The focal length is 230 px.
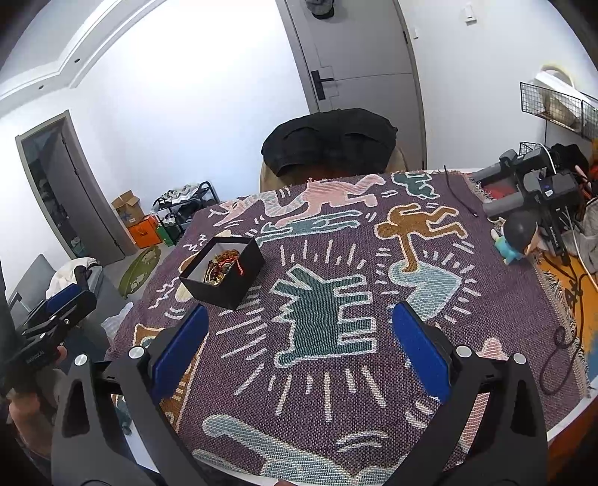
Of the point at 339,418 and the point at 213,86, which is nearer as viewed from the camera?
the point at 339,418

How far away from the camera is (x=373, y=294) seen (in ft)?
1.034

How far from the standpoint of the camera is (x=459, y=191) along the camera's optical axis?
0.443 meters

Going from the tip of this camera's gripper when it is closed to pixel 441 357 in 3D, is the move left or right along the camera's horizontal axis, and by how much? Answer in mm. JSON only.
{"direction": "right", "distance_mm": 50}

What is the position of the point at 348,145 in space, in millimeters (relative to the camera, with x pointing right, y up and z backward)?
(166, 320, -725)

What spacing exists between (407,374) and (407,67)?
75.66 inches

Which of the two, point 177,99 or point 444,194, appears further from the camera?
point 177,99

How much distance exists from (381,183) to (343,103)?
1318 millimetres

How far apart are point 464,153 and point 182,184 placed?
236.7 cm

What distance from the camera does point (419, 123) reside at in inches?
59.64

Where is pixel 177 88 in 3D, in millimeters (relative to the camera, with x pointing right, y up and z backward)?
(-1048, 1302, -1460)

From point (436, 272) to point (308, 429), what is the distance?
11.01 inches

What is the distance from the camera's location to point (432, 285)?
0.292 metres

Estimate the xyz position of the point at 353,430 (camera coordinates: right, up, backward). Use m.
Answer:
(0.057, -0.200, -0.174)

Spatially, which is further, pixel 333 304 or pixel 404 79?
pixel 404 79

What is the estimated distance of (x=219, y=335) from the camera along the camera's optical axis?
320 millimetres

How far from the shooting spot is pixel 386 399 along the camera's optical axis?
7.60 inches

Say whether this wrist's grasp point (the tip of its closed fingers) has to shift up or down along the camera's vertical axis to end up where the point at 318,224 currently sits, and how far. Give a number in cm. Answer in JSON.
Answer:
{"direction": "up", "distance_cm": 6.9}

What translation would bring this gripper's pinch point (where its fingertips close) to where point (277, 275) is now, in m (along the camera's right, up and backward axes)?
(-0.039, -0.027, -0.270)

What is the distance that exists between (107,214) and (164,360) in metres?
3.083

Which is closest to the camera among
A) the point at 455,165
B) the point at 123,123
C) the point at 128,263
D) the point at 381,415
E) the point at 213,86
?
the point at 381,415

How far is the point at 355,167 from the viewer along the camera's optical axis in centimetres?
72.6

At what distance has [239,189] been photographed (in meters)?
2.061

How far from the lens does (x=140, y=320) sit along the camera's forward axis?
36.7cm

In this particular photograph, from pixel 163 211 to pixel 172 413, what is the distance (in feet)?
7.443

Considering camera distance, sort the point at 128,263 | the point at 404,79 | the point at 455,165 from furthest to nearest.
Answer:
the point at 128,263 > the point at 404,79 > the point at 455,165

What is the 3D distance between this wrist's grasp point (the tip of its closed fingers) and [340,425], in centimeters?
17.5
